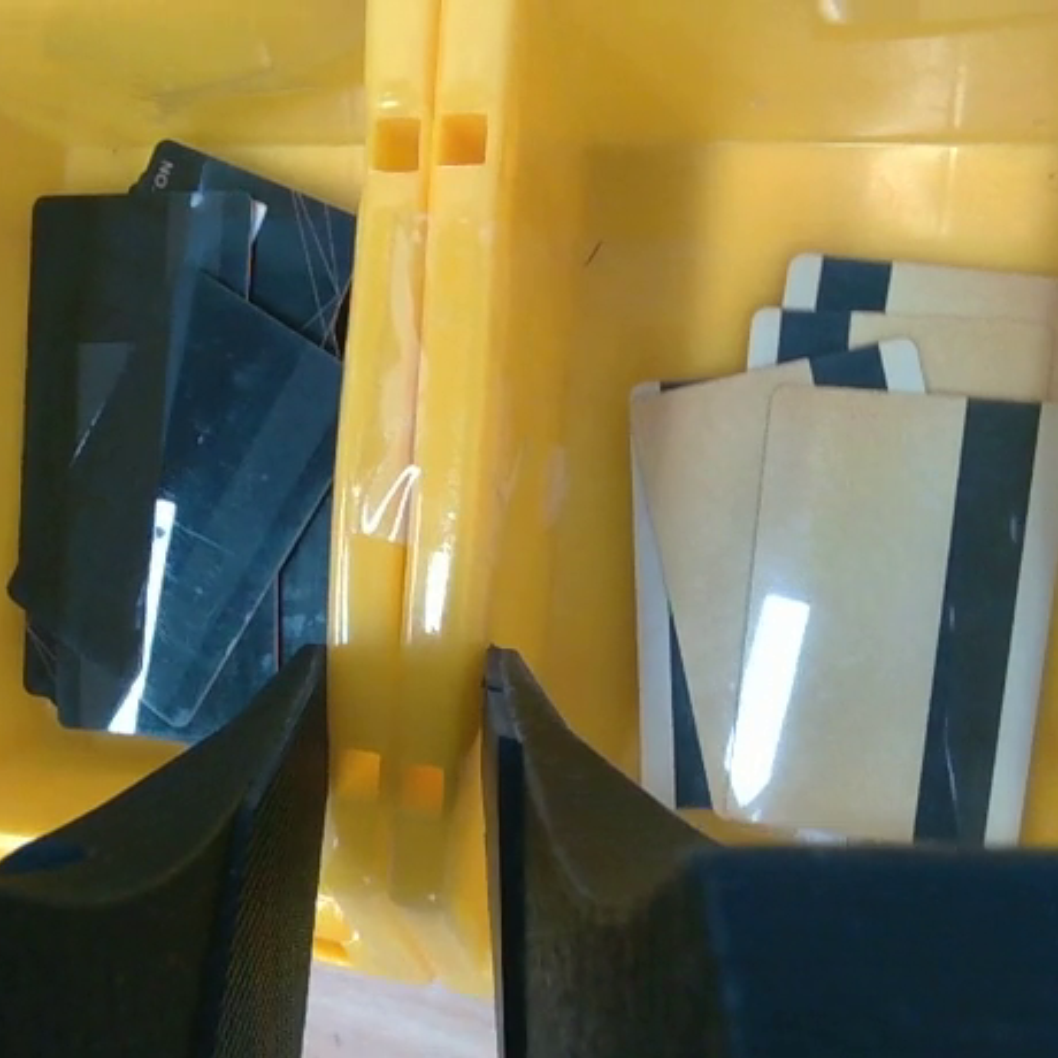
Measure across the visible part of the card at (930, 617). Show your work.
Actual size ≈ 5.2 cm
Opposite edges: (747, 592), (1046, 634)
Size in the image = sqrt((1046 - 747)^2 + (634 - 592)^2) = 302 px
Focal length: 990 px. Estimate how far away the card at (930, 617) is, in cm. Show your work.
Distance from the camera = focal length * actual size / size in the image = 990 * 5.2 / 302 = 17.0 cm
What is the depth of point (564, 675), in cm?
19.8
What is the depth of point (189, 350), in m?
0.21
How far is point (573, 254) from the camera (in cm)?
18.4
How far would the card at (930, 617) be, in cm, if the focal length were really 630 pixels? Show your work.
Distance from the camera = focal length * actual size / size in the image = 630 * 5.2 / 302 = 10.8 cm
